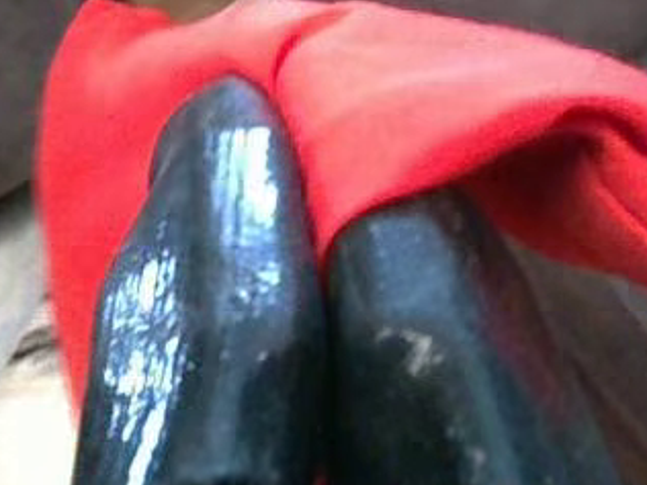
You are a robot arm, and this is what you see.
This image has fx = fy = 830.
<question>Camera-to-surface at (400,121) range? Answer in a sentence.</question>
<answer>It's about 6.4 cm away.</answer>
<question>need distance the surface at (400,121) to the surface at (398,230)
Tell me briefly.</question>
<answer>Around 0.9 cm.</answer>
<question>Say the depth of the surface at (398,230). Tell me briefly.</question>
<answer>Close to 6.0 cm.</answer>
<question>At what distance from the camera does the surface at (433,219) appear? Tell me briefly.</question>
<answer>6.0 cm, roughly.</answer>
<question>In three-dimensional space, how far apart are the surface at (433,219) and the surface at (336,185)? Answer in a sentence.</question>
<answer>I'd say 0.8 cm.</answer>
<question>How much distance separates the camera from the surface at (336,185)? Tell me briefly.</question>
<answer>Around 6.3 cm.</answer>
